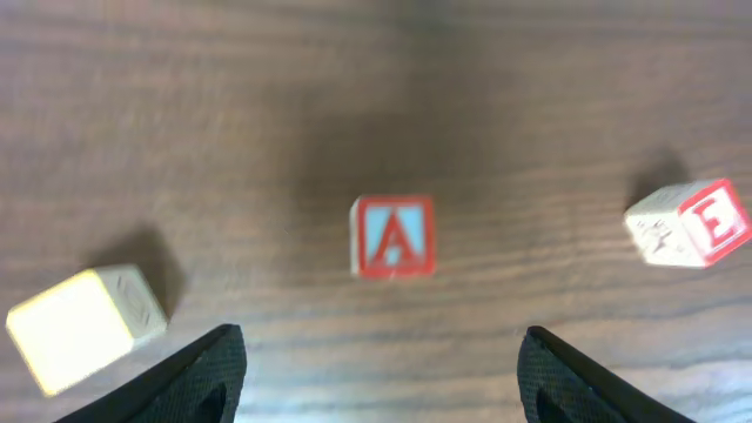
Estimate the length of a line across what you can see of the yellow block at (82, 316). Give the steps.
Actual size ≈ 3.1 cm
Opposite edges: (63, 282), (109, 363)
Size in pixels = √((109 - 63)² + (363 - 282)²) = 93 px
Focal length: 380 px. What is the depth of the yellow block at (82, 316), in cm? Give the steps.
Depth = focal length × actual size / size in pixels = 380 × 3.1 / 93 = 12.7 cm
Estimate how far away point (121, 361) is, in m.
0.155
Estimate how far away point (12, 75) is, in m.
0.158
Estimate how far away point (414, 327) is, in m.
0.174
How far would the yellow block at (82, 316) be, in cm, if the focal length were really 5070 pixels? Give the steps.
Depth = focal length × actual size / size in pixels = 5070 × 3.1 / 93 = 169.0 cm
